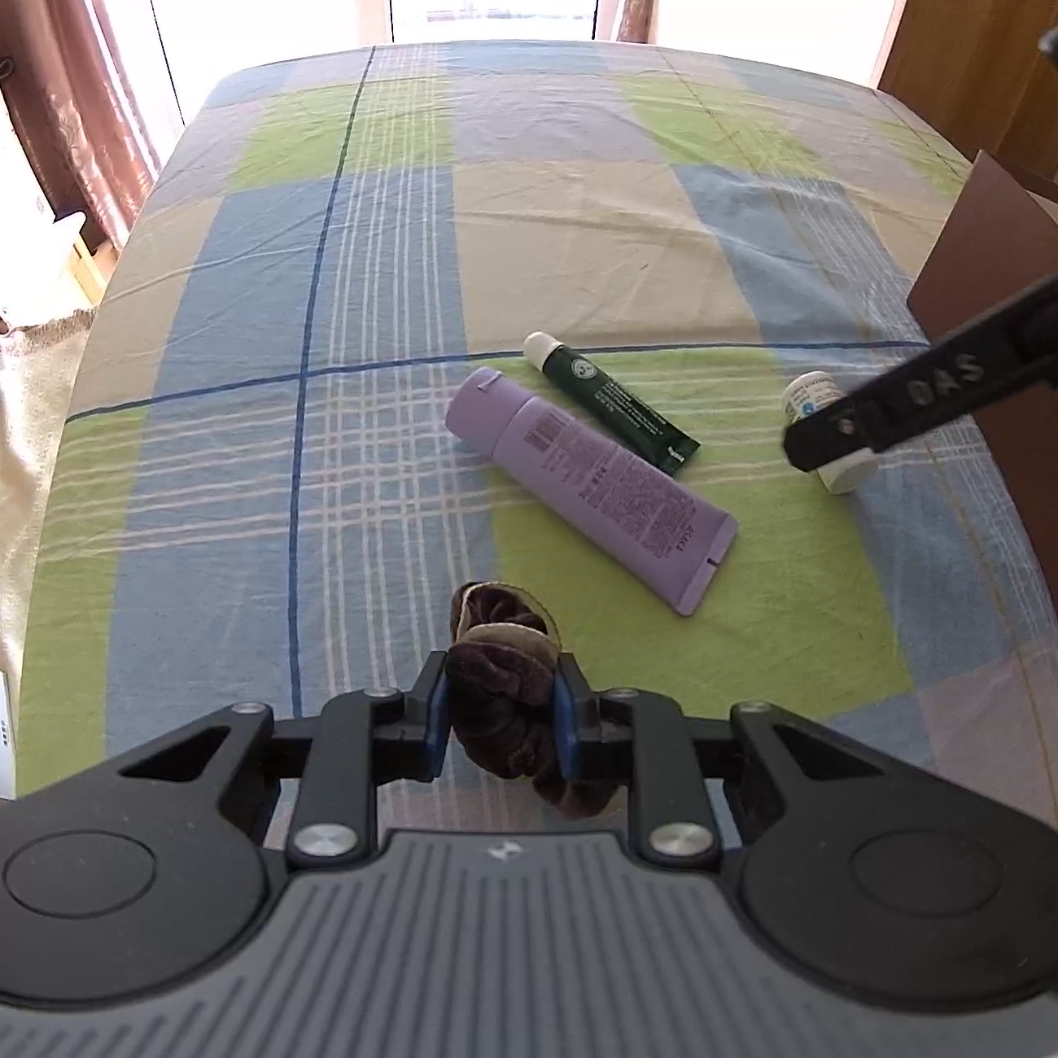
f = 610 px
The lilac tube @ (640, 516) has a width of 3.3 cm.
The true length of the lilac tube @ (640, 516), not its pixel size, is 11.2 cm.
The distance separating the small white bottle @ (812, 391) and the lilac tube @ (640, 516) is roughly 10.0 cm.
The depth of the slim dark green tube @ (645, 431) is 23.2 cm.
